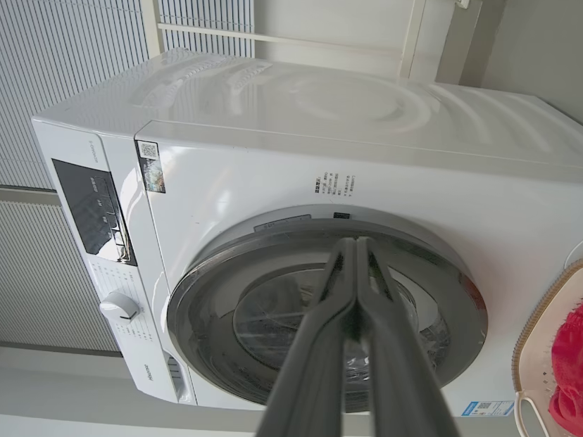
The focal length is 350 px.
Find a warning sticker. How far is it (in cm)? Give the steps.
Pixel: (334, 184)
Edges: (315, 182), (354, 185)
Apparent span = √((354 − 315)² + (185 − 182)²) = 39 px
Real span ≈ 4.8 cm
Depth = focal length × real span / apparent span = 350 × 4.8 / 39 = 43.1 cm
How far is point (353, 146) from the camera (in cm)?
44.3
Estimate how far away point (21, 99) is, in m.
1.355
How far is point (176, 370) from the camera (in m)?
0.672
